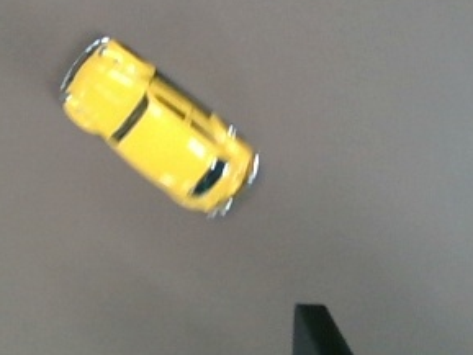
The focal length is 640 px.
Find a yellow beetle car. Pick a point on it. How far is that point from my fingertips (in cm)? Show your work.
Where the fingertips would meet: at (112, 316), depth ≈ 16.4 cm
Yellow beetle car: at (115, 95), depth ≈ 31.3 cm
Ahead = object depth - fingertip depth = 31.3 - 16.4 = 14.9 cm
Right of the fingertips ≈ -0.9 cm
Down from the fingertips ≈ -5.5 cm
Distance = √(ahead² + right² + down²) = √(14.9² + (-0.9)² + (-5.5)²) = 15.9 cm
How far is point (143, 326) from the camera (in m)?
0.37
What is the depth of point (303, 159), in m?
0.34
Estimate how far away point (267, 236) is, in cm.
35.2
